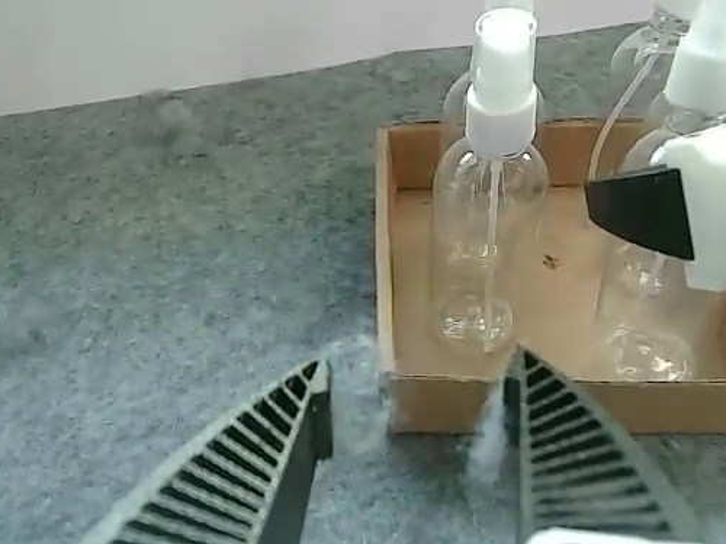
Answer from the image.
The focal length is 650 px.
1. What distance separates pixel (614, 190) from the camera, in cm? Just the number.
18.6
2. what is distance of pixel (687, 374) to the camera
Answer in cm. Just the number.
26.7
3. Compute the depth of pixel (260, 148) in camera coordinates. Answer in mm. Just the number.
394
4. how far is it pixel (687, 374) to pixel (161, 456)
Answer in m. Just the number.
0.213
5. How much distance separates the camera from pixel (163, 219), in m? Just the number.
0.354
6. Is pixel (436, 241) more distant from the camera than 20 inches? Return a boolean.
False
